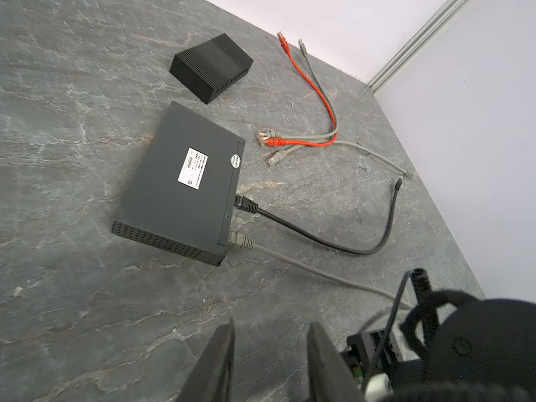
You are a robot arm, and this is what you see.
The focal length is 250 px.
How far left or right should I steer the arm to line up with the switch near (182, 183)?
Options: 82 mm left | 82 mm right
82 mm left
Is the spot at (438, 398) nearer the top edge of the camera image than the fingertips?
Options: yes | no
no
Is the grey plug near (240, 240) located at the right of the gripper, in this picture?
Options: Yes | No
No
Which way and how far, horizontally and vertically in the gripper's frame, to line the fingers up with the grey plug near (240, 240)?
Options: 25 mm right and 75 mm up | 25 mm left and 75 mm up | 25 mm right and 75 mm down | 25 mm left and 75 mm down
25 mm left and 75 mm down
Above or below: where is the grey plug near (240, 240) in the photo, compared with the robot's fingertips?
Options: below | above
above
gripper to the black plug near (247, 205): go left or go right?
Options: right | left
left
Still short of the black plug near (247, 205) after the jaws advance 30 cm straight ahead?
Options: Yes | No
No
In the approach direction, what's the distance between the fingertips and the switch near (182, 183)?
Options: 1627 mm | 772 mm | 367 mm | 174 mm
174 mm
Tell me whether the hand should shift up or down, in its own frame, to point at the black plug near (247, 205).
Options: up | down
down
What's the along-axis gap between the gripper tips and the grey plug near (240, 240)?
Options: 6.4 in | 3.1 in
6.4 in
